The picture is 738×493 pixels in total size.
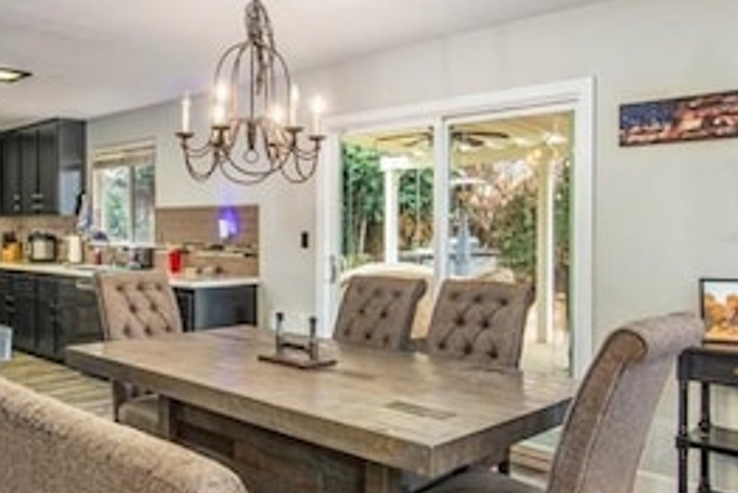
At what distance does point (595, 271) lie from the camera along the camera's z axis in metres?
4.02

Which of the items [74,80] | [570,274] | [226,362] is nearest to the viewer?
[226,362]

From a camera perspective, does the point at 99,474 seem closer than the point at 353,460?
Yes

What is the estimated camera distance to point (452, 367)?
292 cm

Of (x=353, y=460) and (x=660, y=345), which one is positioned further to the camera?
(x=353, y=460)

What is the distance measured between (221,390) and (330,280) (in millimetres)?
2725

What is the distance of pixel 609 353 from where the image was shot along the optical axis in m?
1.94

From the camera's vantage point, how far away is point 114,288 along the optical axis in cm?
363

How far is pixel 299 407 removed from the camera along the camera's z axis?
7.23 feet

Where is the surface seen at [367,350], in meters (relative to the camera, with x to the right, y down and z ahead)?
(-0.04, 0.45, 3.27)

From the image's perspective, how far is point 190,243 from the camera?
625 centimetres

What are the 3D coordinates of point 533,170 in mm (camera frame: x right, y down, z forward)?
(875, -431, 4340)

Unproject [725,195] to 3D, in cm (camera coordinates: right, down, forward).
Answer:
(155, -23, 362)

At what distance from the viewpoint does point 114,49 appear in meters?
4.38

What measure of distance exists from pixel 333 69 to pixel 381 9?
1.28 m

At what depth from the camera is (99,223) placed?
7.36 meters

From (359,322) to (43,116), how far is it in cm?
498

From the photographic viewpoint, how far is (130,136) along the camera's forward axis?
6771mm

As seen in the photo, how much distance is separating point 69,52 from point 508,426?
364cm

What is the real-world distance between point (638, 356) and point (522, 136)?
263cm

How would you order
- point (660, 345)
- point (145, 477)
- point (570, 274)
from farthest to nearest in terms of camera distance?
point (570, 274), point (660, 345), point (145, 477)

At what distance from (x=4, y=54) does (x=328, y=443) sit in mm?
3655

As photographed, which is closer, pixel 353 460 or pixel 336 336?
pixel 353 460
